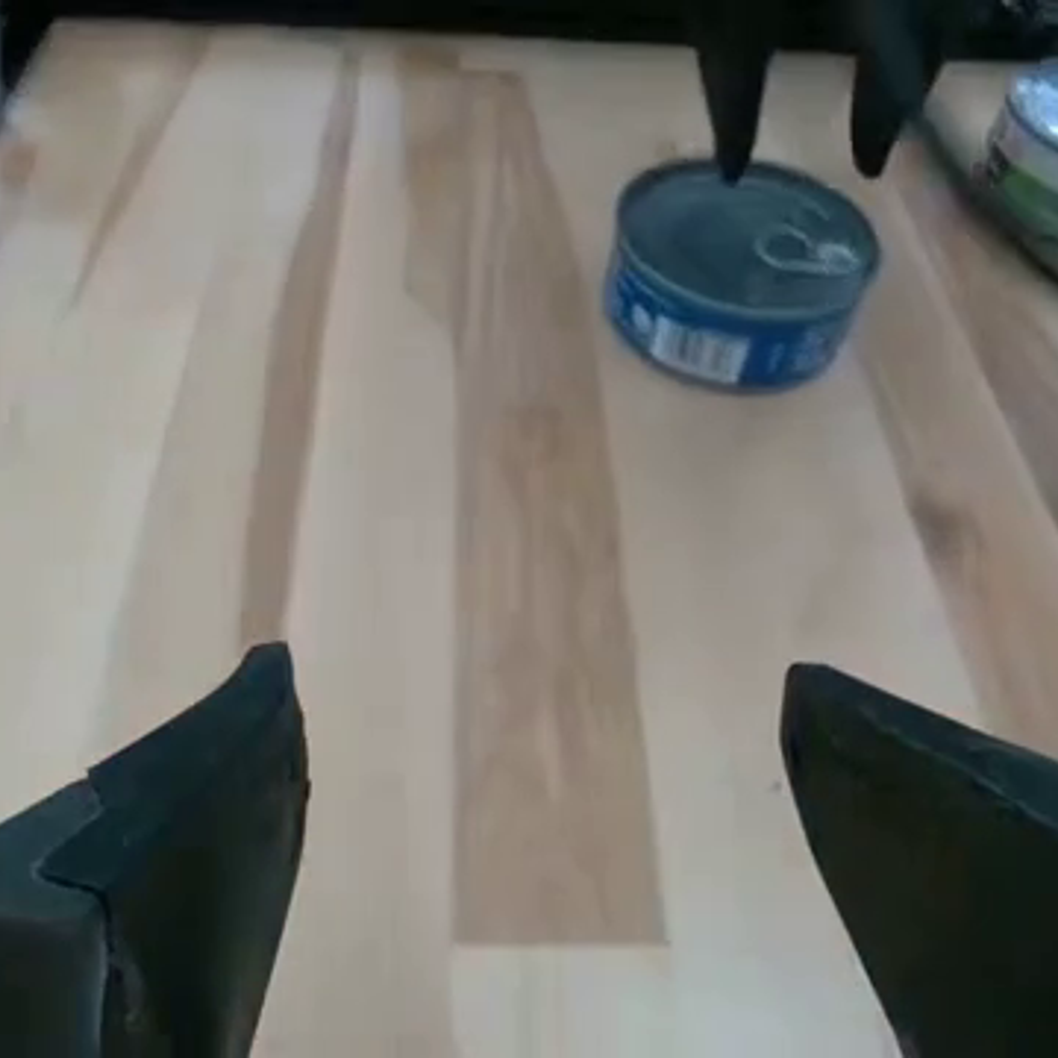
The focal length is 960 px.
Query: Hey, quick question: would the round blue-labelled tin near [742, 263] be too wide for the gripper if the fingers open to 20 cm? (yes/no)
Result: No.
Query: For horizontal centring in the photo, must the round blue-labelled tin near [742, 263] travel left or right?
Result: Left.
